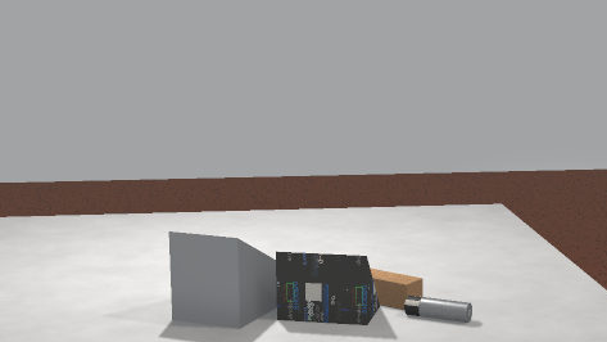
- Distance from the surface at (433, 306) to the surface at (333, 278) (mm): 111 mm
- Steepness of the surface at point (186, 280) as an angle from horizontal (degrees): 90 degrees
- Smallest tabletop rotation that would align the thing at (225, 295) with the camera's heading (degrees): 27 degrees
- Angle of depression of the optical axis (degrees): 9 degrees
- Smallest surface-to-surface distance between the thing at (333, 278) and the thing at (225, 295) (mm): 9 mm
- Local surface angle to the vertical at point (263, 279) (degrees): 0 degrees
